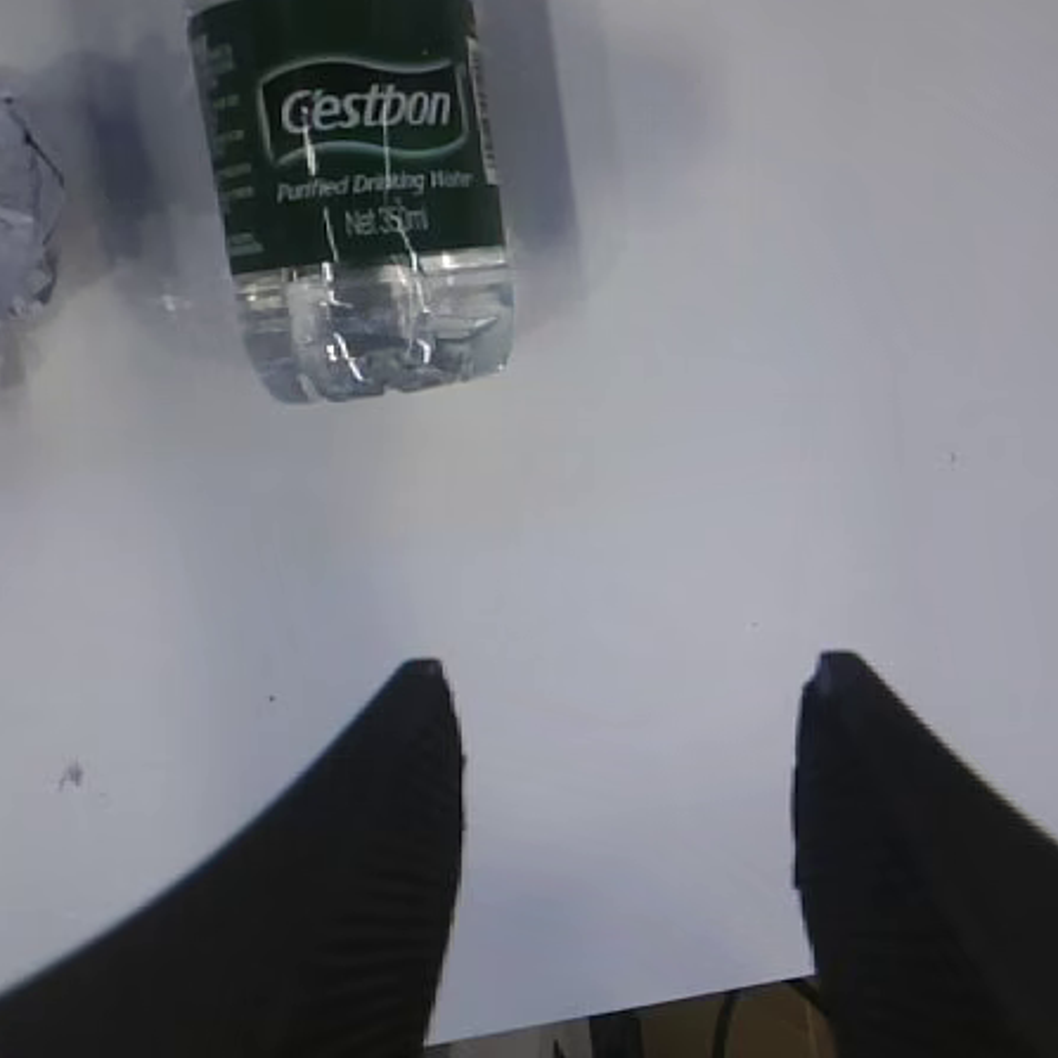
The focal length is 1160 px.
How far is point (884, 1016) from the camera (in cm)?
8.8
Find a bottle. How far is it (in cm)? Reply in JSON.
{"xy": [332, 29], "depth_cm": 23.1}
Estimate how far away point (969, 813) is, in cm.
8.6
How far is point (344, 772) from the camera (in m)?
0.092
